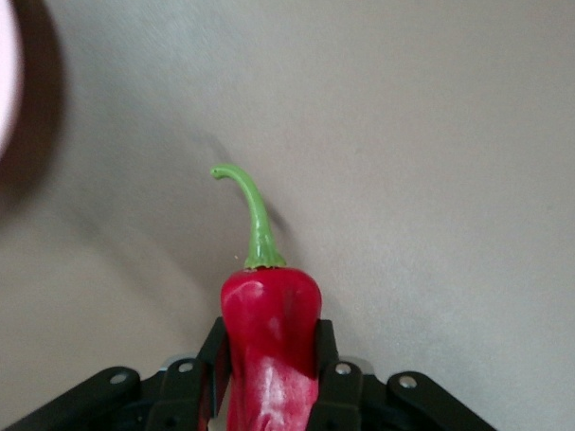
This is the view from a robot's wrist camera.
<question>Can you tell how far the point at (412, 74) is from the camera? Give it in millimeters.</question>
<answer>That's 202 millimeters.</answer>
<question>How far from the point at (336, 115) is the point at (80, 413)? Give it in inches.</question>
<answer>Approximately 6.8 inches.</answer>
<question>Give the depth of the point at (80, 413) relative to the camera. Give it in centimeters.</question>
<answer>It's 9.5 centimeters away.</answer>
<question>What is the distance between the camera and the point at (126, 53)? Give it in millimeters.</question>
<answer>196 millimeters.</answer>
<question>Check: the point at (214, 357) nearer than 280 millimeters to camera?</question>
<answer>yes</answer>
